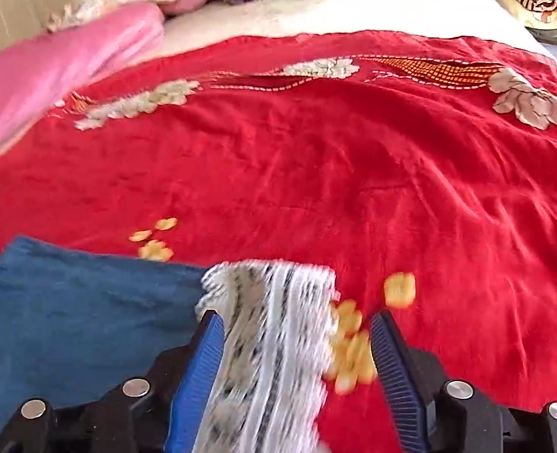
Guess how far the pink blanket seen at (x=20, y=94) is from the lens.
about 66cm
Does pixel (x=333, y=262) lie farther from the camera than pixel (x=409, y=109)?
no
Which is closer to the camera if you compare pixel (x=327, y=37) and pixel (x=338, y=155)?
pixel (x=338, y=155)
Seen from the camera, which is farther off, pixel (x=242, y=252) or pixel (x=451, y=334)?
pixel (x=242, y=252)
